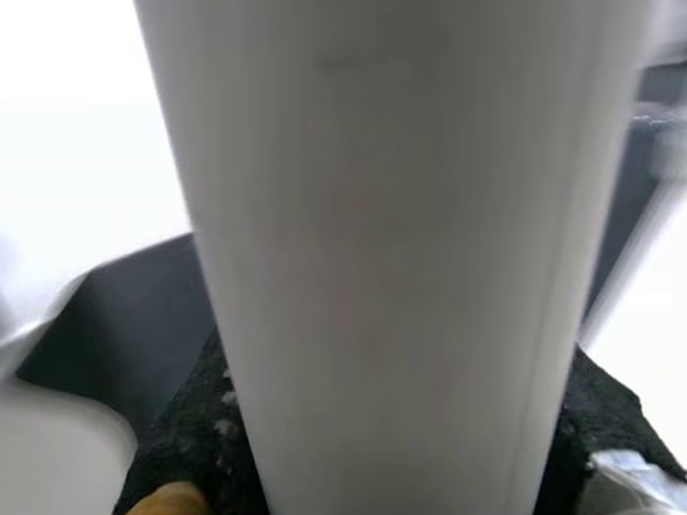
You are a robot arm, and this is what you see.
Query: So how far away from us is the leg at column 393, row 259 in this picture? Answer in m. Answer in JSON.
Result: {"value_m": 0.049}
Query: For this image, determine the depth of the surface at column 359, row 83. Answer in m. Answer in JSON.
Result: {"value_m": 0.041}
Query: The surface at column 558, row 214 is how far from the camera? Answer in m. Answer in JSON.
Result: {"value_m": 0.049}
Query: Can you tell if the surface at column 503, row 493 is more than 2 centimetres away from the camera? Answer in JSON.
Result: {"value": true}
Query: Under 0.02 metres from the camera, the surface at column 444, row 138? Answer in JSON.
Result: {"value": false}
